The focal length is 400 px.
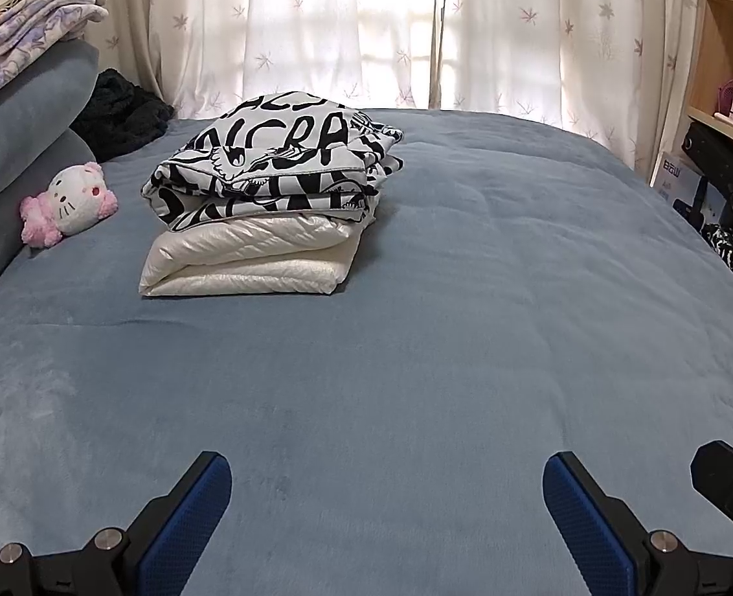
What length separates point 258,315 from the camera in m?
0.469

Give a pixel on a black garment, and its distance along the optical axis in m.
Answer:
(127,111), 1.040 m

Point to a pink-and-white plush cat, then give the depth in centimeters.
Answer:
[72, 202], 65.3 centimeters

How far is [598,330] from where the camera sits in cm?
46.2

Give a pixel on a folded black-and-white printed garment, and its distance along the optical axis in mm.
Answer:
(273, 166), 455 mm

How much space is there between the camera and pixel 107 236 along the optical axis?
66.4cm

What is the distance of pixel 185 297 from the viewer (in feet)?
1.634

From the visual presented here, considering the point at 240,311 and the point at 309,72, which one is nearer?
the point at 240,311

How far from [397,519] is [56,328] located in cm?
55.5

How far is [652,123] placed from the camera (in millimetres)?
1016

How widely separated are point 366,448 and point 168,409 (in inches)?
8.27

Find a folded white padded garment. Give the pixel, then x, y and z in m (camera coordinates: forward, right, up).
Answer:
(250,260), at (0.481, -0.142, 0.048)

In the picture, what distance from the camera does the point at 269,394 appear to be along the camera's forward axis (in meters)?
0.382

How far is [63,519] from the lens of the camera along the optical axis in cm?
26.5

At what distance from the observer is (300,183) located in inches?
17.42

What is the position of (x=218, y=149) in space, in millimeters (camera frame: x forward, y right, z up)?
(497, -201, 207)

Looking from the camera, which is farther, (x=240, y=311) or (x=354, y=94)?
(x=354, y=94)

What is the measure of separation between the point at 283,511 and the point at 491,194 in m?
0.656

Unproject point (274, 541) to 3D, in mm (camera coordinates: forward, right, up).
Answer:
(270, -76, -190)

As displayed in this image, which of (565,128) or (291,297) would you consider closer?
(291,297)

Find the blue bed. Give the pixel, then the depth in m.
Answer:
(451, 328), 0.459 m

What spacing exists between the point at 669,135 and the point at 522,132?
59.8 centimetres
